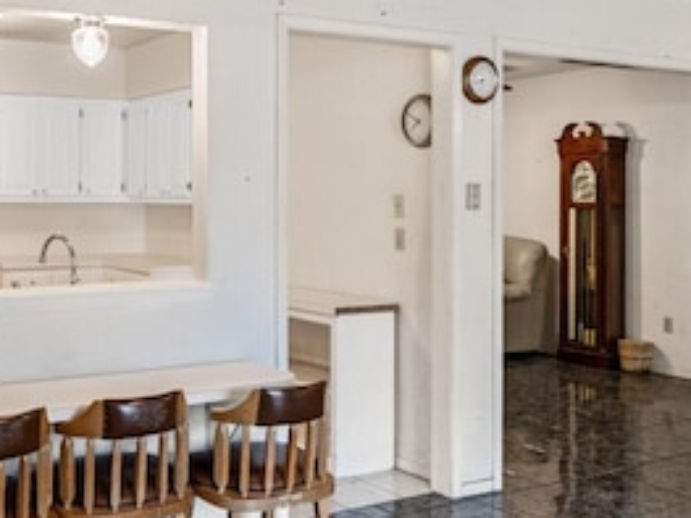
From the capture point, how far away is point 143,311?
11.6 feet

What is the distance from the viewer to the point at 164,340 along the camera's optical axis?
142 inches

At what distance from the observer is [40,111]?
20.1ft

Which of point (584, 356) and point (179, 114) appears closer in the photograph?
point (179, 114)

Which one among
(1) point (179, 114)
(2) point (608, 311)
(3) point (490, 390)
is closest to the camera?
(3) point (490, 390)

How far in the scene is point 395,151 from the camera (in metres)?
5.02

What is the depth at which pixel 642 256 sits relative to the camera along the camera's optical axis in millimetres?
8039

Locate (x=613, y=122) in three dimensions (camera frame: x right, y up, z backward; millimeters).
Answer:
(2173, 1150, -8129)

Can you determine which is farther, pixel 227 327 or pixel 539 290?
pixel 539 290

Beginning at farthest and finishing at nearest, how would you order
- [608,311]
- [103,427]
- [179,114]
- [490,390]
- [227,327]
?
[608,311], [179,114], [490,390], [227,327], [103,427]

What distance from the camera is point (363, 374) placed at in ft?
15.8

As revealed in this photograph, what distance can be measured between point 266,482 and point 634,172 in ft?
18.9

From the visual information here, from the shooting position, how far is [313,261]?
5581mm

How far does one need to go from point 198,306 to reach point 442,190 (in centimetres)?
145

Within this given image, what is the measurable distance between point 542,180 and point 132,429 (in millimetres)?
6426

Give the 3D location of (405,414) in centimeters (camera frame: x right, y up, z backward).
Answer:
(29, -78, -497)

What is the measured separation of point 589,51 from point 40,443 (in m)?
3.54

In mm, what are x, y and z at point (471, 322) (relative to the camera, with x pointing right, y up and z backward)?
(580, -291, -4671)

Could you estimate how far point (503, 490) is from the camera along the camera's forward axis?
15.7 ft

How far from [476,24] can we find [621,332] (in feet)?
14.2

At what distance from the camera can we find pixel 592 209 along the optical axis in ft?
26.2

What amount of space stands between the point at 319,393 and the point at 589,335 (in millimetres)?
5398
